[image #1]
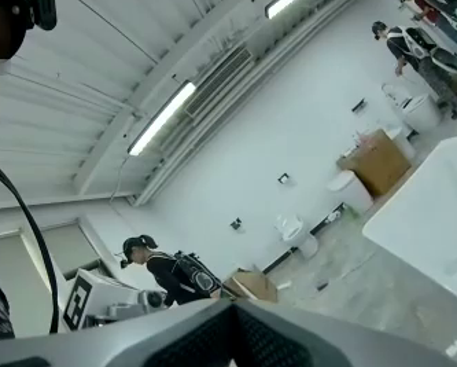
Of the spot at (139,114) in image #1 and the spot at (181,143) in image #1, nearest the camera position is the spot at (139,114) in image #1.
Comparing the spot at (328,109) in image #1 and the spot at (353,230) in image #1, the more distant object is the spot at (328,109) in image #1.
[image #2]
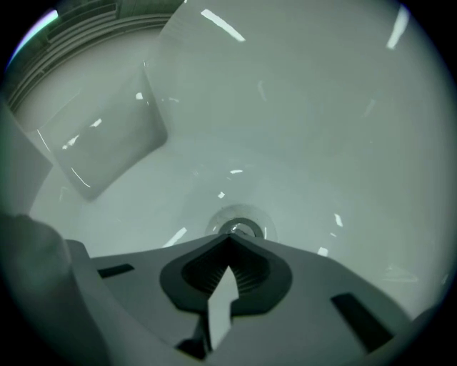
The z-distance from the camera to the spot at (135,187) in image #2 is 0.33m.
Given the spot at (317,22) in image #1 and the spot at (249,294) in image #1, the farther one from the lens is the spot at (317,22) in image #1.
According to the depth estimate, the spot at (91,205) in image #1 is 2.68m from the camera.
